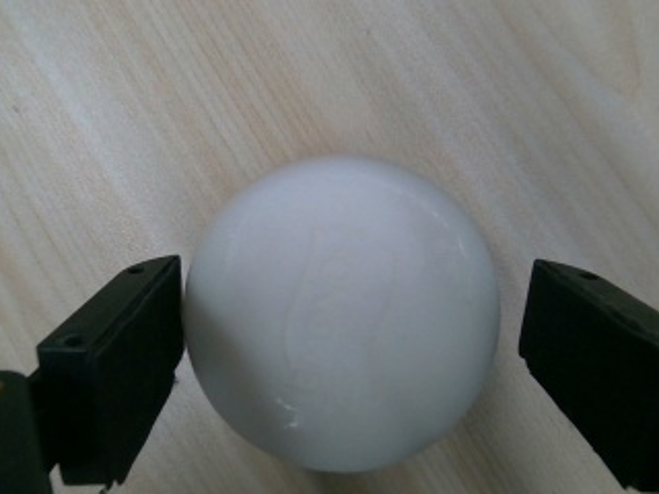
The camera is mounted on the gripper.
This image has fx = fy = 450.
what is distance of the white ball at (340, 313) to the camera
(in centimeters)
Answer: ~8.7 cm
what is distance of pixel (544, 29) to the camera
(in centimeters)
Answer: ~12.0 cm
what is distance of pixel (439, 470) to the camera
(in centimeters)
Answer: ~12.7 cm
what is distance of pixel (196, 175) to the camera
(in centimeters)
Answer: ~11.9 cm
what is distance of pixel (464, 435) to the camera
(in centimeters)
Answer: ~12.7 cm
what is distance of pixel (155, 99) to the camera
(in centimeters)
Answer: ~11.7 cm
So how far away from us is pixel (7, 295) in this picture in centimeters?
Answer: ~11.8 cm
